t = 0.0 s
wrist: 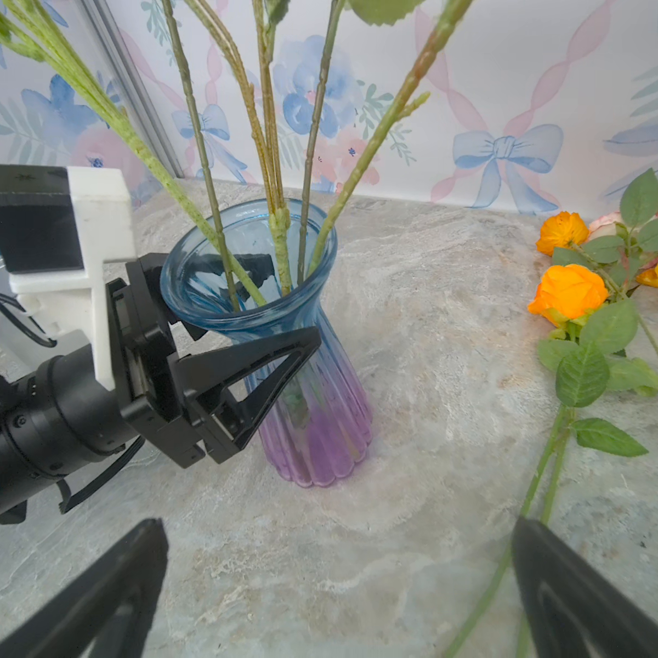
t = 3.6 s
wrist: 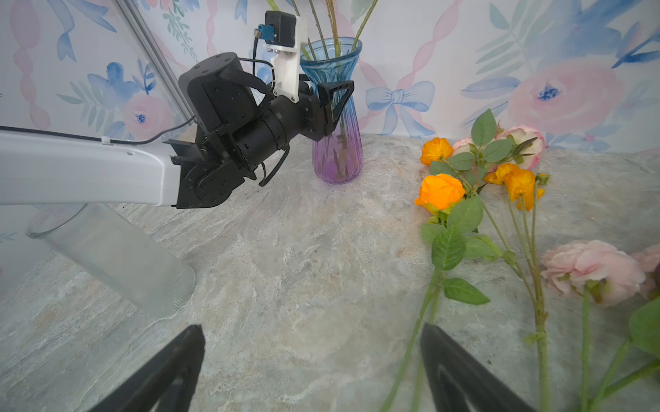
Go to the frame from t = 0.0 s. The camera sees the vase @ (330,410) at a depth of 28.8 cm.
